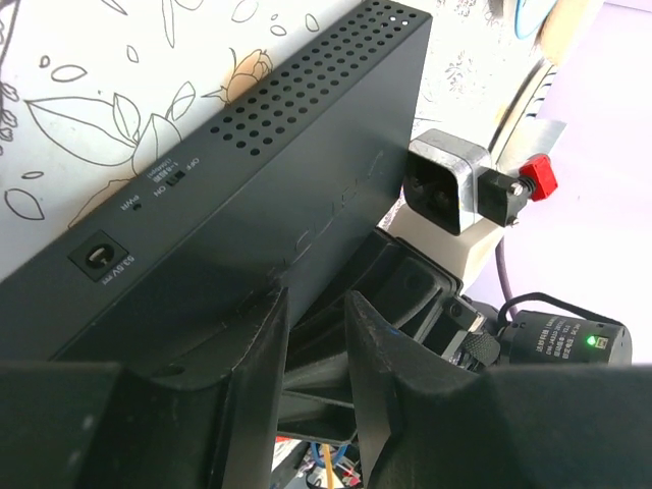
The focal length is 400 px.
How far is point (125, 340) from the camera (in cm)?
9.1
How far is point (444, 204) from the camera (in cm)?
19.5
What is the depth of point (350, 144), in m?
0.14
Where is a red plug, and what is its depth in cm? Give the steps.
Pixel: (537, 168)
Opposite edges: (531, 158), (548, 196)
Apparent size = √((548 - 531)² + (196 - 158)²) = 42 px
Actual size ≈ 1.9 cm
Distance = focal length × actual size / apparent size = 400 × 1.9 / 42 = 18.1 cm
